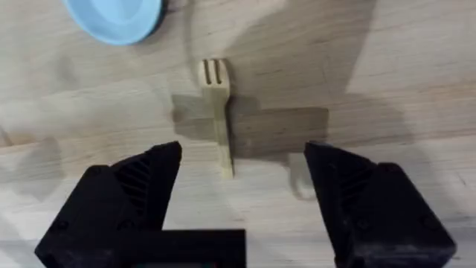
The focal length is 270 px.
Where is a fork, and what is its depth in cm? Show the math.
Pixel: (217, 112)
Edge pixels: (210, 59), (233, 163)
Apparent span = sqrt((233 - 210)^2 + (163 - 59)^2) = 107 px
Physical span ≈ 9.8 cm
Distance from the camera = focal length * physical span / apparent span = 270 * 9.8 / 107 = 24.7 cm
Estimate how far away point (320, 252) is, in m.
0.292
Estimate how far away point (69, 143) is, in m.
0.282
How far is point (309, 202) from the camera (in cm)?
26.4
